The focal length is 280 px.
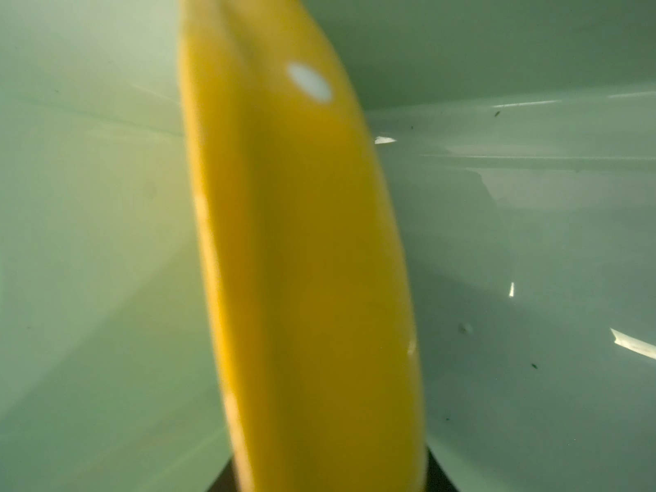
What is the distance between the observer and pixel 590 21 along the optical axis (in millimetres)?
73

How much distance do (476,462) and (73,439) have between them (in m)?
0.210

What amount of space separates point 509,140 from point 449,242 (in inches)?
1.82

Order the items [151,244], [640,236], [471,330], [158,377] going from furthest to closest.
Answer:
[158,377]
[151,244]
[471,330]
[640,236]

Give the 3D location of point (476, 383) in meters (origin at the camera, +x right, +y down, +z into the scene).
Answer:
(0.069, 0.060, 0.128)

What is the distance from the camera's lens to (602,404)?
105 millimetres

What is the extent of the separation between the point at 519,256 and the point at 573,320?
0.095 ft

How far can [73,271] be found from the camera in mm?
136

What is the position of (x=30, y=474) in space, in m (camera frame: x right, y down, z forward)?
(-0.149, 0.107, 0.142)

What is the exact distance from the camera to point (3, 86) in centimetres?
10.4

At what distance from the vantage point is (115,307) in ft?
0.506

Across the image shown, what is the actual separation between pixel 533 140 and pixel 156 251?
0.195 metres

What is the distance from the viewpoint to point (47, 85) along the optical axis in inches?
4.41

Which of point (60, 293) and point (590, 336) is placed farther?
point (60, 293)

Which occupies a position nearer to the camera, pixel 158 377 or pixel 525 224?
pixel 525 224

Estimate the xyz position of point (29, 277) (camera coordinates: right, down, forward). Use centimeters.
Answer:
(-13.5, 1.3, 12.5)

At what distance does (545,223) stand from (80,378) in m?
0.237

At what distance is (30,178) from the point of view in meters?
0.117

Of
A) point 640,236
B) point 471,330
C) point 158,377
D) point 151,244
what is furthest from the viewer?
point 158,377

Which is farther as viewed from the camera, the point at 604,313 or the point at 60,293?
the point at 60,293

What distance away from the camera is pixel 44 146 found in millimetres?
118

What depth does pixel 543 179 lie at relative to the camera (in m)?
0.109

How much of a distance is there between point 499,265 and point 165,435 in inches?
8.46
